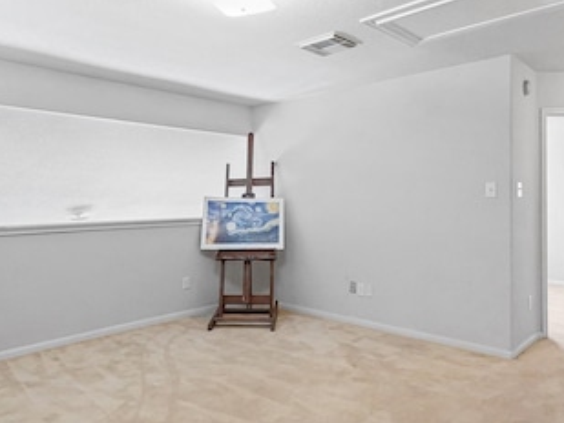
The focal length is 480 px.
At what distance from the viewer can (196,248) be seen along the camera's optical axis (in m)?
5.17

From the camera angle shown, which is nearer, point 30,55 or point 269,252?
point 30,55

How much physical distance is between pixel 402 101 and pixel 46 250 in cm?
333

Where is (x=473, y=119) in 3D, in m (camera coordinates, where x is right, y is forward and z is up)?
(1.55, 3.88, 0.75)

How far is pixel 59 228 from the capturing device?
4.12 metres

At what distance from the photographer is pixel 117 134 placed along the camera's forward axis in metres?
4.76

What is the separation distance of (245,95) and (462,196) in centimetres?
249

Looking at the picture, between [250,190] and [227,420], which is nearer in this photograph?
[227,420]

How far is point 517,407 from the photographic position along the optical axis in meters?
2.90

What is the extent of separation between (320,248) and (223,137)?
1.77 meters

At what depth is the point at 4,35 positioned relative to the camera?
3.25m

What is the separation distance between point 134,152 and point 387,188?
8.40 feet

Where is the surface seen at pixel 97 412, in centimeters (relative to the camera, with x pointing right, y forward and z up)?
(-107, 286, -116)

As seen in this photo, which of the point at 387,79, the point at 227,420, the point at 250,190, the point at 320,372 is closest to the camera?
the point at 227,420

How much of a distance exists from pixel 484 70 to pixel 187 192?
3.27 metres

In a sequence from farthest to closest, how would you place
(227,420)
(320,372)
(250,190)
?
(250,190) > (320,372) > (227,420)

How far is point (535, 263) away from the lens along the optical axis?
4.22 m

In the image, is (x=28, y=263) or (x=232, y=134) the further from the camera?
(x=232, y=134)

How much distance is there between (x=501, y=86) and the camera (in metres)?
3.71

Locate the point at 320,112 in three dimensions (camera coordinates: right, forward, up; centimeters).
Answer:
(40, 503, 105)

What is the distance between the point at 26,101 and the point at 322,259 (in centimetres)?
307

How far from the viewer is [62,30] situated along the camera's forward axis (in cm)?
315

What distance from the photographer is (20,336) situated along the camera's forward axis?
3.90 m
